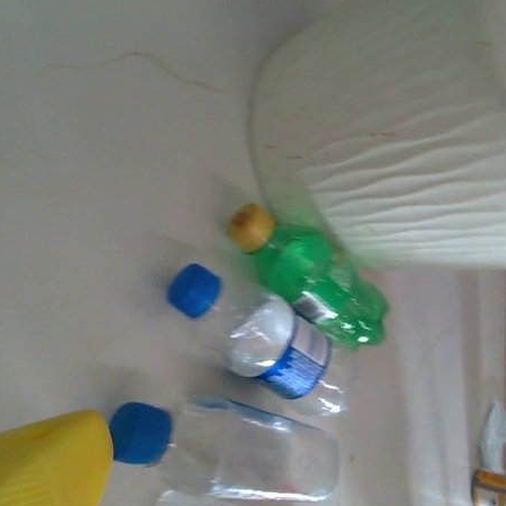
> How far must the end effector travel sideways and vertically to aim directly at the bottle located at [217, 447], in centimeters? Tell me briefly.
Just 5.2 cm left and 13.2 cm down.
> Along the gripper's forward direction, how far do the fingertips have left to the yellow cap, in centimeters? Tell me briefly.
I'd say 20.3 cm.
> Compute the distance along the gripper's forward axis from the finger tips to the bottle located at [217, 447]. Use centimeters. Tell me briefly.
Around 11.4 cm forward.
> Could you work out how far sideways the hand has to go to line up with the yellow cap, in centimeters? Tell me briefly.
It's 3.7 cm left.
